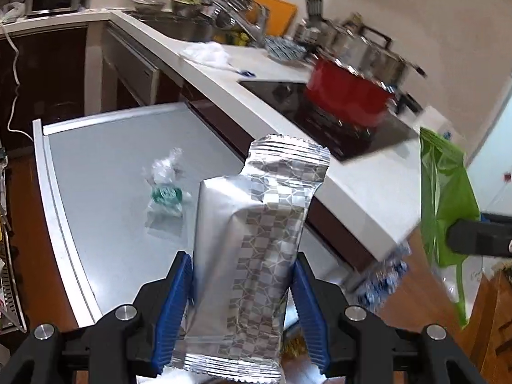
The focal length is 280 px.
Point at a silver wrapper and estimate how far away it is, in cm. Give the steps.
Location: (250, 216)
Endpoints: (194, 243), (292, 265)
Apparent span = √((292 − 194)² + (265 − 243)²) = 100 px
True span ≈ 3.9 cm
Distance = focal length × true span / apparent span = 280 × 3.9 / 100 = 10.9 cm
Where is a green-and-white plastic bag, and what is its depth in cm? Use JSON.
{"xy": [448, 200], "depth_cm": 12.1}
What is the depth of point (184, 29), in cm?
122.2
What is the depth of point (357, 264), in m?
0.400
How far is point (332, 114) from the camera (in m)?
0.528
